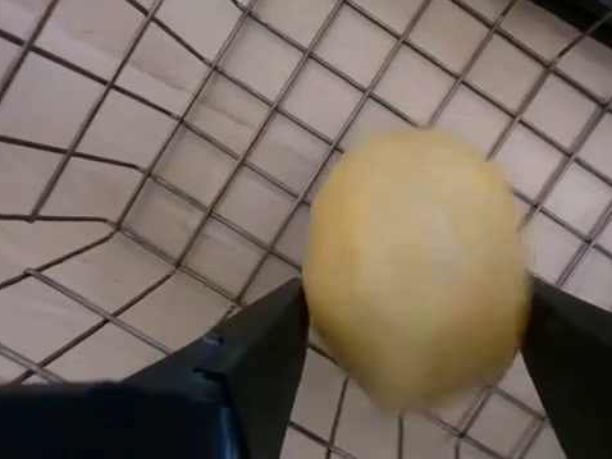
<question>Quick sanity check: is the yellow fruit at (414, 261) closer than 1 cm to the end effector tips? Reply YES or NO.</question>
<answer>NO</answer>
